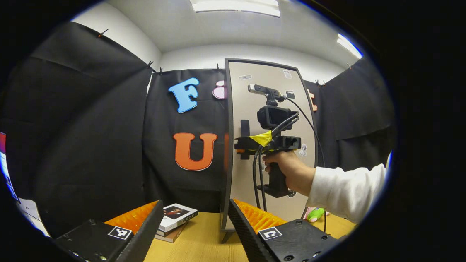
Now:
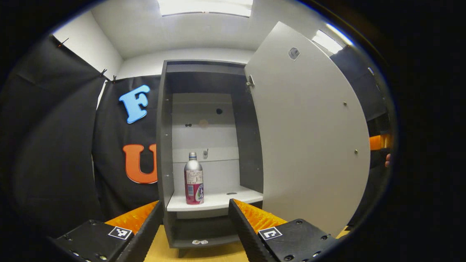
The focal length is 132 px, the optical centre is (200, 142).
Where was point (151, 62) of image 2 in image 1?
[193, 56]
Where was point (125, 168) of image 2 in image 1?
[174, 155]
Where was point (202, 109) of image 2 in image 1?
hidden
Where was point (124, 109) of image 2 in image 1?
[174, 99]
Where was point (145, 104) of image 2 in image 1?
[195, 95]
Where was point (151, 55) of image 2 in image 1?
[191, 50]
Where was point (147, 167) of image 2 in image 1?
[197, 154]
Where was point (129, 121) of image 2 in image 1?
[180, 111]
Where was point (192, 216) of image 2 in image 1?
hidden
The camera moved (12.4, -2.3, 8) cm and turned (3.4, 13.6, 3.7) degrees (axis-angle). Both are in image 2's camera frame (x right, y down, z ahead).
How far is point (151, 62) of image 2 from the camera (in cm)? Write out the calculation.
In image 1: (193, 56)
Lens distortion: too large to triangulate
Depth by eye ≈ 139.0 cm
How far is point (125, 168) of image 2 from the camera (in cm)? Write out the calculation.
In image 1: (174, 155)
Lens distortion: too large to triangulate
Depth by eye ≈ 76.6 cm
